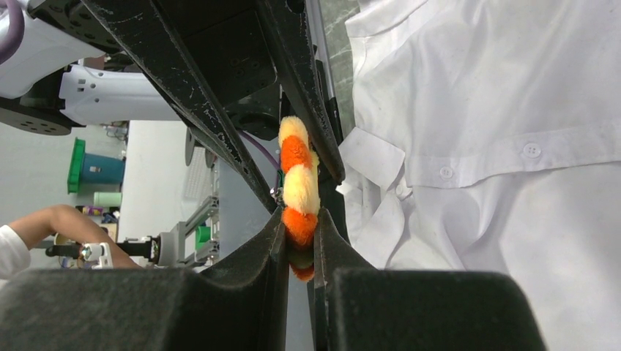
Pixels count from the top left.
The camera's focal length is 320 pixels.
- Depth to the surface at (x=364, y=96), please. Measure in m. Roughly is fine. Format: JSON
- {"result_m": 0.39}
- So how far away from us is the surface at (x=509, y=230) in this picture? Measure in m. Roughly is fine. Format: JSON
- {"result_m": 0.25}
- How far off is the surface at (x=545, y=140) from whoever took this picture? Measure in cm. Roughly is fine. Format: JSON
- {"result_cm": 23}
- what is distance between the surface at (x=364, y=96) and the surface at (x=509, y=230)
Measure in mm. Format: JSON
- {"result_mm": 222}
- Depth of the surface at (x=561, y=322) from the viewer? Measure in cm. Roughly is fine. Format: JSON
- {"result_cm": 21}
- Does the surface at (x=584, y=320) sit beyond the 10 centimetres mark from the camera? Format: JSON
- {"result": true}
